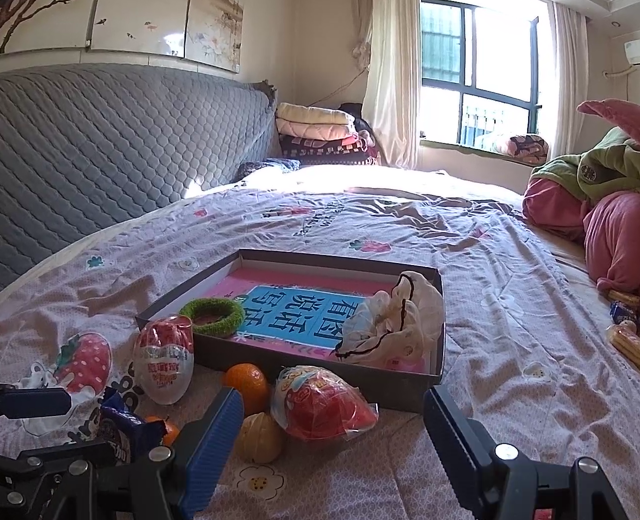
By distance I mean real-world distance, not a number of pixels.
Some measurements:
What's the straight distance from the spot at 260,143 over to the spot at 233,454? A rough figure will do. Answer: Around 1752 millimetres
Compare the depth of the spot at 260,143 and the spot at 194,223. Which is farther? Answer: The spot at 260,143
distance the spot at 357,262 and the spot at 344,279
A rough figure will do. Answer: Around 30 millimetres
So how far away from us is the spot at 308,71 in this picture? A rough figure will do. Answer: Around 2604 millimetres
